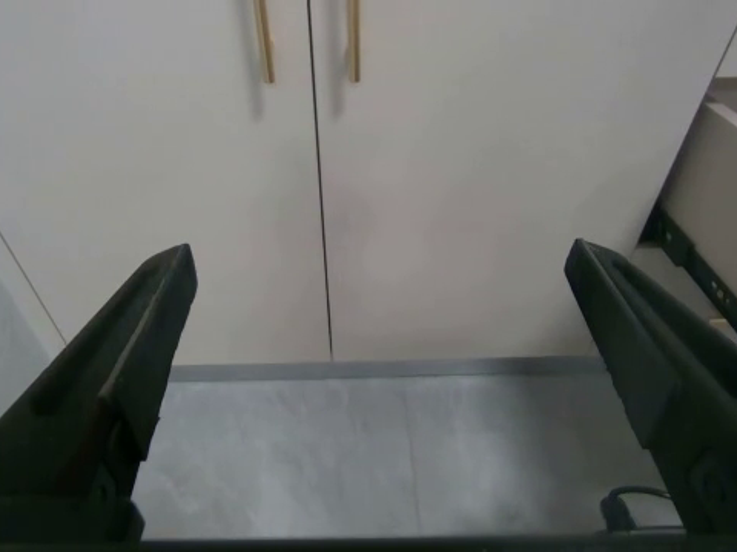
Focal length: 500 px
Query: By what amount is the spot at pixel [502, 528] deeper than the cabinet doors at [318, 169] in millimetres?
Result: 161 millimetres
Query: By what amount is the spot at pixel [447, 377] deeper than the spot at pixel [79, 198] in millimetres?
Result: 345 millimetres
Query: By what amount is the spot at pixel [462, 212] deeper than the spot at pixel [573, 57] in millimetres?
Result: 116 millimetres
